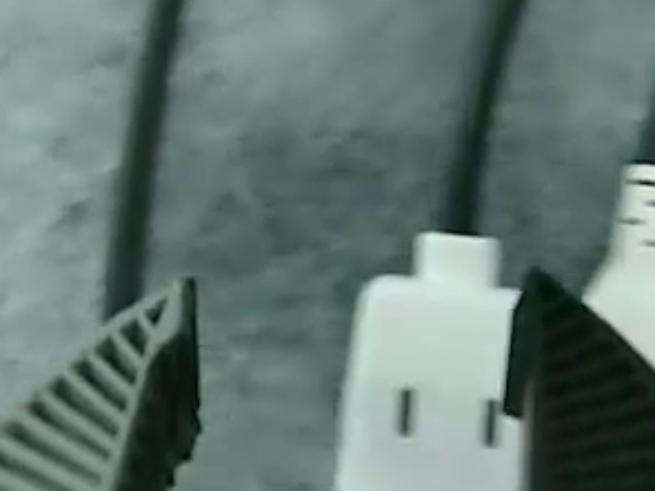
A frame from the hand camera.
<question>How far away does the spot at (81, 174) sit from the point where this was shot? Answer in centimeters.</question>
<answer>It's roughly 16.3cm from the lens.</answer>
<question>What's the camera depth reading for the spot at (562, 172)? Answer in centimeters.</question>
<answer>Maybe 17.0cm.</answer>
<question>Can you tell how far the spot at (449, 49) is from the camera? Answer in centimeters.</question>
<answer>The depth is 16.8cm.</answer>
